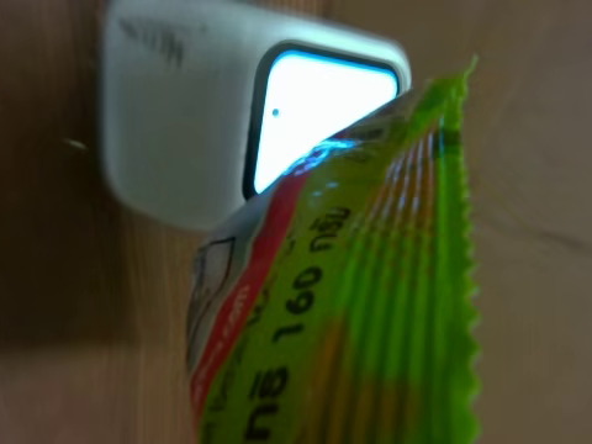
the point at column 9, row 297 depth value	174 mm.
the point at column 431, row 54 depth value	246 mm.
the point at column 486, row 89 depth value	233 mm.
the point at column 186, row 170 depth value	170 mm.
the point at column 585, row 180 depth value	216 mm.
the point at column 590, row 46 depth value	197 mm.
